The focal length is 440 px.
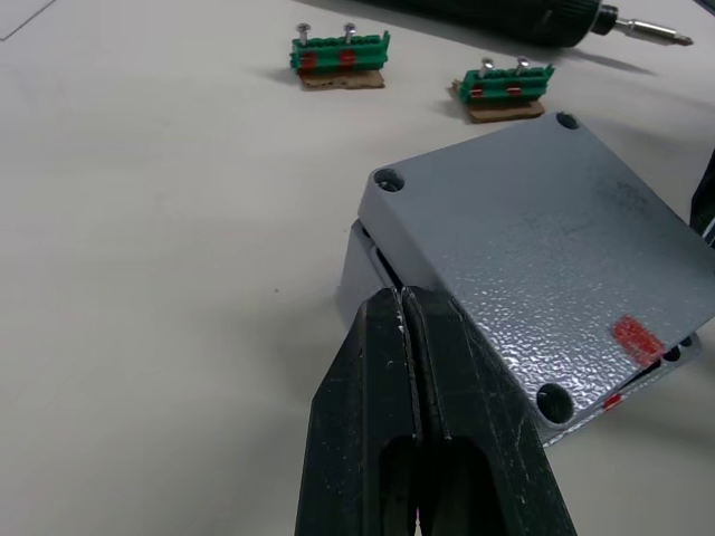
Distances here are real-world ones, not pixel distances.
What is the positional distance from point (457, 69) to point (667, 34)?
0.432 feet

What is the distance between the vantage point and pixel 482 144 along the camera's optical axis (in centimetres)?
12.3

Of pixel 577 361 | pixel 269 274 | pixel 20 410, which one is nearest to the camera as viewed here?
pixel 577 361

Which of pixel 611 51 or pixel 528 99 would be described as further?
pixel 611 51

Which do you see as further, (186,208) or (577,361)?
(186,208)

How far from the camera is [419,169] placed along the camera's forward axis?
0.113 m

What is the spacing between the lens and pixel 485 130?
0.215m

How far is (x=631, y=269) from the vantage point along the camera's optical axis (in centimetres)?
10.8

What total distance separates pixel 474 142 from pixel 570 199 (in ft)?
0.099

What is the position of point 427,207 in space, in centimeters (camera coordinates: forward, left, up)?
(10.7, -1.7, 1.4)

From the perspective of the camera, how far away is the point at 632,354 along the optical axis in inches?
3.75

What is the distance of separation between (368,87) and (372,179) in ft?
0.404

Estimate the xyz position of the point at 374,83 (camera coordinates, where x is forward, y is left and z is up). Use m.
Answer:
(0.213, -0.008, 0.088)

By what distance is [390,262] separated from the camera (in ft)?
0.365

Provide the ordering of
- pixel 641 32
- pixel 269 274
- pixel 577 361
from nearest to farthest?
1. pixel 577 361
2. pixel 269 274
3. pixel 641 32

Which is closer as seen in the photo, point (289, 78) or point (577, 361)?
point (577, 361)

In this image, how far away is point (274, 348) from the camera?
0.136m

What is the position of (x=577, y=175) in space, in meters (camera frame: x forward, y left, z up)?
(0.123, -0.062, 0.025)

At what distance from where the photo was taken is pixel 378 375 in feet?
0.212

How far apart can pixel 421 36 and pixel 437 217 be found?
182 millimetres

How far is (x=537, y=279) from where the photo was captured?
10.1cm

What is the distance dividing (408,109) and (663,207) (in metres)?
0.122
